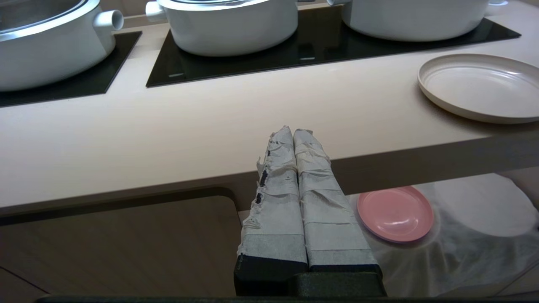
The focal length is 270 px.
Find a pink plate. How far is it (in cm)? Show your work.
Pixel: (396, 209)
Edges: (362, 221), (432, 210)
Apparent span = sqrt((432 - 362)^2 + (221 - 210)^2) = 71 px
Actual span: about 19.0 cm
Distance from the camera = focal length * actual span / apparent span = 270 * 19.0 / 71 = 72.3 cm
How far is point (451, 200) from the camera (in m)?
0.768
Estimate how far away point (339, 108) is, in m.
0.442
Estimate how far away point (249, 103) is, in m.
0.474
